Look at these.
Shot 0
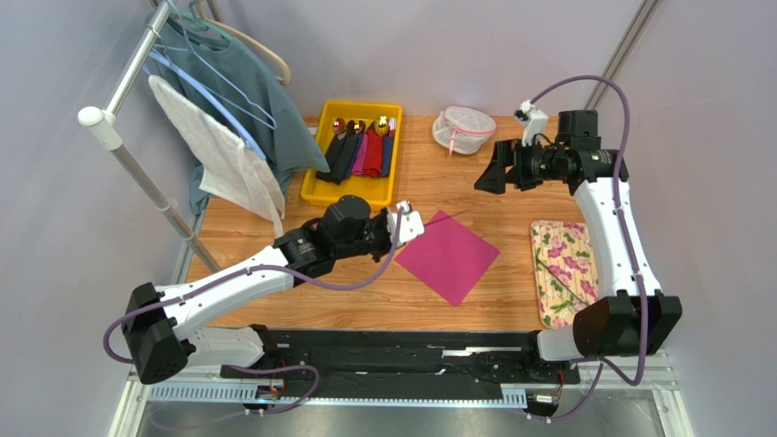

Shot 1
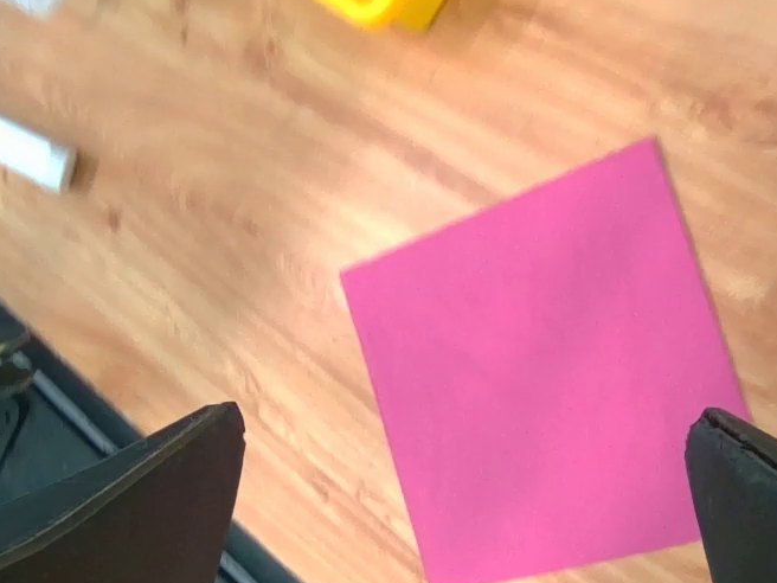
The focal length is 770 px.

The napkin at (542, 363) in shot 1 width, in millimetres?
199
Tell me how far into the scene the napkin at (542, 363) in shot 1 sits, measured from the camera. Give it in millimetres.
416
